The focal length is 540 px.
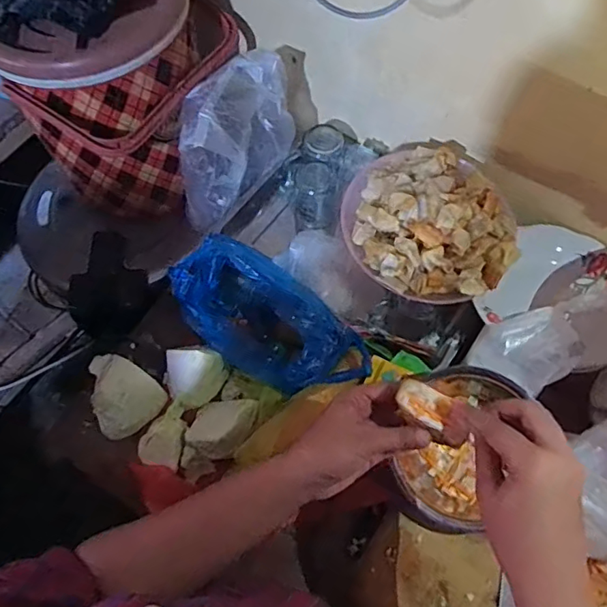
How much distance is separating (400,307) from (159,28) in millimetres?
469

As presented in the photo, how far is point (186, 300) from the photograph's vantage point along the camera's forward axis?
70.1 centimetres

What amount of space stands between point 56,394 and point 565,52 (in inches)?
59.60

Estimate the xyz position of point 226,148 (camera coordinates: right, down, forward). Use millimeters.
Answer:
(-106, -213, 737)

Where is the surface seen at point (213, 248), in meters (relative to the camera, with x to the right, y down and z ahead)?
(-0.118, -0.072, 0.700)

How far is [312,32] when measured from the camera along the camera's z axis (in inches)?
30.08

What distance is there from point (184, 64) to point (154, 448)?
19.99 inches

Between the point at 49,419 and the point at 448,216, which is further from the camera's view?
the point at 49,419

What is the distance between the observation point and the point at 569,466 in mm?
334

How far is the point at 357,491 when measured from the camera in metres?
0.671

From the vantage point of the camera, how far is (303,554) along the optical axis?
2.105 ft

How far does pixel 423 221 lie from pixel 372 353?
0.173 m

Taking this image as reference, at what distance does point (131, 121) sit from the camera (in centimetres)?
71.6

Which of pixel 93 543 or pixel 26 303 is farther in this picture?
pixel 26 303

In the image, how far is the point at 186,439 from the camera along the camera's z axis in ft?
2.189

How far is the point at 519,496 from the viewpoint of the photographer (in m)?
0.340

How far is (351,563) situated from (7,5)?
0.786 metres

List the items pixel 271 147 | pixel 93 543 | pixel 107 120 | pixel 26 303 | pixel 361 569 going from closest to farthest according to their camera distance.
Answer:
pixel 93 543, pixel 361 569, pixel 107 120, pixel 271 147, pixel 26 303

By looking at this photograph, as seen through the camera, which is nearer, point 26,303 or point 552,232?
point 552,232

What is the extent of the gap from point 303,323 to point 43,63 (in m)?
0.442

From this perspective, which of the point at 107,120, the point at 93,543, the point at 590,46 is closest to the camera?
the point at 93,543

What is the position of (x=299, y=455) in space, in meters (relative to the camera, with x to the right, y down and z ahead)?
(-0.003, 0.124, 0.437)

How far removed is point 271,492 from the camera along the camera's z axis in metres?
0.433
